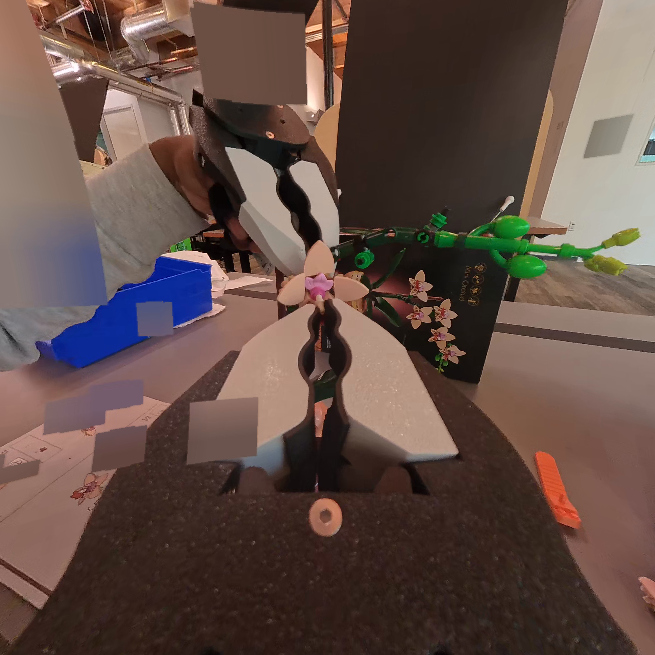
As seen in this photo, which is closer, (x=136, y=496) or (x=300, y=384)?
(x=136, y=496)

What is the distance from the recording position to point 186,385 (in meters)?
0.385

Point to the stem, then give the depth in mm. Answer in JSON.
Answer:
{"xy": [475, 243], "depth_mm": 121}

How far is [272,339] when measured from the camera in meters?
0.099

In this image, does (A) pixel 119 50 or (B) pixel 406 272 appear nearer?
(B) pixel 406 272

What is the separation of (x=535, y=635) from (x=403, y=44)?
58.5cm

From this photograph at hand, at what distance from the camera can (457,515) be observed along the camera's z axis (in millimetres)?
50

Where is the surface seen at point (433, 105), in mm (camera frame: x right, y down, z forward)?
(153, -320, 396)

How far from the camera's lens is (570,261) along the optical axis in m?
3.903

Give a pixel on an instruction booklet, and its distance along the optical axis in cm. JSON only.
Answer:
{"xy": [53, 496], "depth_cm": 24.1}

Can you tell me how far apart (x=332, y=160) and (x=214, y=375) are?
49.1cm

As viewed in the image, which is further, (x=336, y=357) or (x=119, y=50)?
(x=119, y=50)

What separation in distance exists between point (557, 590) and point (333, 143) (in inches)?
21.70

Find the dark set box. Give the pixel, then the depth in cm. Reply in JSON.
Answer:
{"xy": [457, 283], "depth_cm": 33.2}

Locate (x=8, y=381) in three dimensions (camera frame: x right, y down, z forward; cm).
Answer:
(-46.0, 7.8, 39.7)

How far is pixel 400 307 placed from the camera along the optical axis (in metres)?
0.374

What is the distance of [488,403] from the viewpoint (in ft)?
1.129

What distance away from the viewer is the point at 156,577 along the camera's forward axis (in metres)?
0.042

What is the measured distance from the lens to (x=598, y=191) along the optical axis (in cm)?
340.5

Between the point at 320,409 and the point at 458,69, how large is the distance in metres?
0.491
